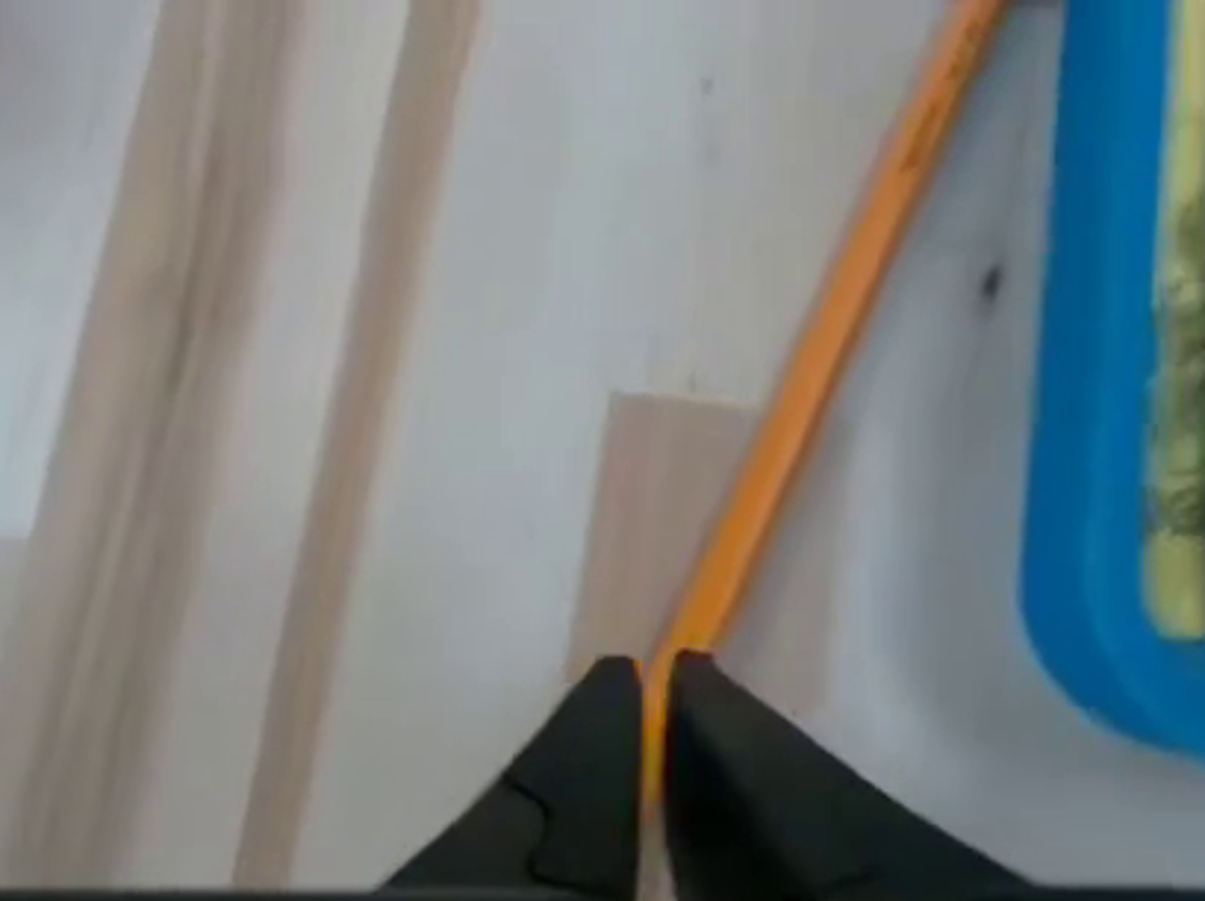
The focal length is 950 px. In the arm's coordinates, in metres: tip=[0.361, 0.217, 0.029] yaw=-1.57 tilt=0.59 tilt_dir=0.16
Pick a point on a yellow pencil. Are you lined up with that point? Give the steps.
Yellow pencil: at (1182, 328)
Where the gripper would land: (657, 702)
Gap right in the image ≈ 0.073 m
Gap up in the image ≈ 0.049 m
Image right, in the arm's axes = (cos(yaw), sin(yaw)) = (cos(-1.57), sin(-1.57)) = (0.001, -1.000)
Image up, in the arm's axes = (-sin(yaw), cos(yaw)) = (1.000, 0.001)
Move = gap right × image right + gap up × image up = 0.073 × (0.001, -1.000) + 0.049 × (1.000, 0.001) = (0.049, -0.073) m
New position = tip + move = (0.361, 0.217) + (0.049, -0.073) = (0.410, 0.144) m
Length of the move = √(0.049² + (-0.073)²) = 0.088 m
Lined up (within 0.02 m)? 0.088 ≥ 0.02, so no
